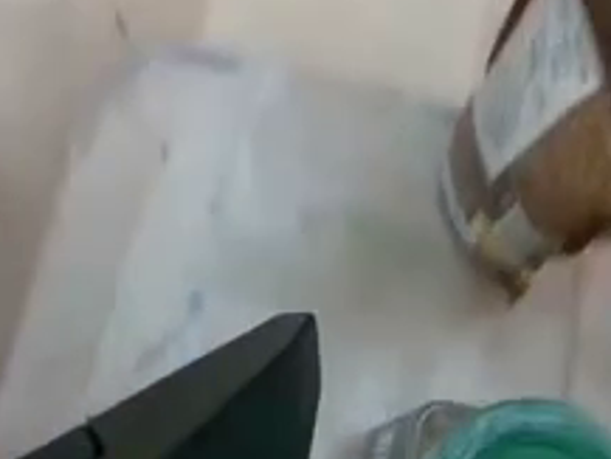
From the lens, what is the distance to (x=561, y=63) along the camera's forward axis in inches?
7.32

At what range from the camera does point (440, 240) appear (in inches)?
11.11

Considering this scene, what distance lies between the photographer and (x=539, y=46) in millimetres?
195

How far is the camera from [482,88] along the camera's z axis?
0.767ft

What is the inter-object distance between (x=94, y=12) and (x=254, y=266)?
95 mm

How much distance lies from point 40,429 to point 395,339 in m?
0.099

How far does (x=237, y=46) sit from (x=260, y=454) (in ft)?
0.730

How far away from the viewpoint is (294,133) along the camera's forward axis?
28.9 cm

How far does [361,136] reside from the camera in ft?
0.954

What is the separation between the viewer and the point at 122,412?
0.268 ft

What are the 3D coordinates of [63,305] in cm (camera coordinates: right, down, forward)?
(-6.5, 2.1, 27.1)

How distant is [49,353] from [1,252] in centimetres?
3.2

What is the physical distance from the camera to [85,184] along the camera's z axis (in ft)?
0.923

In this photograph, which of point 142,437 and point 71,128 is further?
point 71,128

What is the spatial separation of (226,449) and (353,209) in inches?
8.07

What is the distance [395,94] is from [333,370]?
0.091 metres

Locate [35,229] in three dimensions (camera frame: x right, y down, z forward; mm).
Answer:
(-74, 0, 277)

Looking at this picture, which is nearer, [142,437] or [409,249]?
[142,437]

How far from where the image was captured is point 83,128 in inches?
11.25

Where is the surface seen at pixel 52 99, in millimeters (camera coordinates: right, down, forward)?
(-73, -39, 288)

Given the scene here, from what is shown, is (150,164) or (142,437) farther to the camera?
(150,164)
